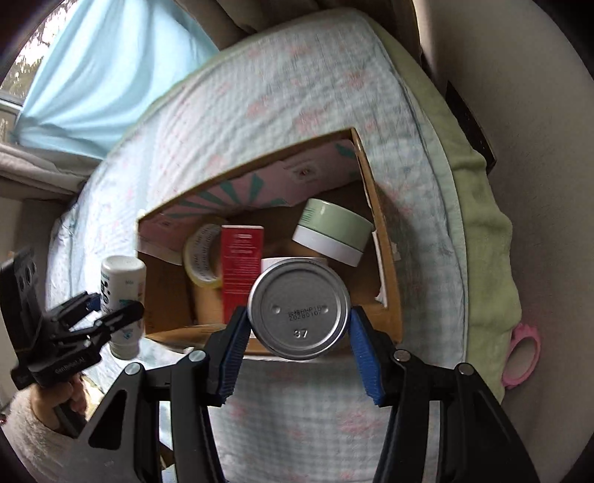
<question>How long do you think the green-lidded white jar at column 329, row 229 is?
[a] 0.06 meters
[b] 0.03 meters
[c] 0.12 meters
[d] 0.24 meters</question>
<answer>[a] 0.06 meters</answer>
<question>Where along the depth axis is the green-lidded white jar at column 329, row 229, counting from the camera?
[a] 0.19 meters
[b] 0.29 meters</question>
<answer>[a] 0.19 meters</answer>
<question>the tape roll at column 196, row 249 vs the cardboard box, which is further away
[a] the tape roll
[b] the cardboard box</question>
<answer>[a] the tape roll</answer>
